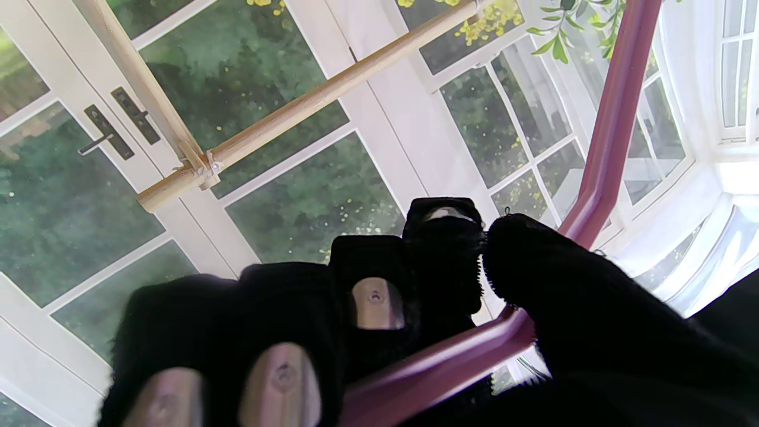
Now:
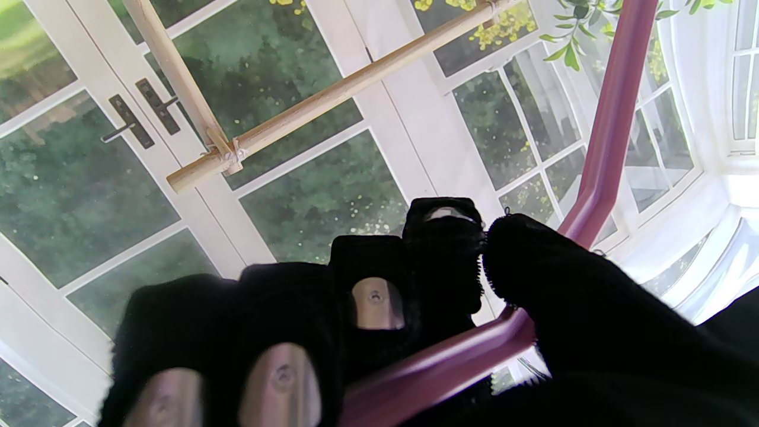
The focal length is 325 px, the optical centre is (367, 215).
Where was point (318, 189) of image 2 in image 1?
[306, 194]
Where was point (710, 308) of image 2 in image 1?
[705, 296]
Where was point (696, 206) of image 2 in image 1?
[689, 196]
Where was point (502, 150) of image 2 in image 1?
[493, 147]
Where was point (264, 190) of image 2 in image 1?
[250, 197]
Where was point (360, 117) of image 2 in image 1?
[346, 119]
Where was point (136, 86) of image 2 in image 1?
[112, 96]
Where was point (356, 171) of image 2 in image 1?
[344, 175]
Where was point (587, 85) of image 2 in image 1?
[576, 78]
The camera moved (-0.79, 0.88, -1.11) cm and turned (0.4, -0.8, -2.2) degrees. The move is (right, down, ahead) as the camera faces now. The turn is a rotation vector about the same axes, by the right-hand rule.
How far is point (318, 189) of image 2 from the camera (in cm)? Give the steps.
In image 1: (306, 194)
Lens distortion: small
Without the rotation = (306, 194) rotated by (-0.4, 0.8, 2.2) degrees = (312, 194)
Parallax in x = 312 - 318 = -6 px, too small to triangulate
Depth ≈ 49.8 cm
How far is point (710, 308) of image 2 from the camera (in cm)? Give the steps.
In image 1: (705, 296)
Lens distortion: too large to triangulate
Depth ≈ 65.5 cm
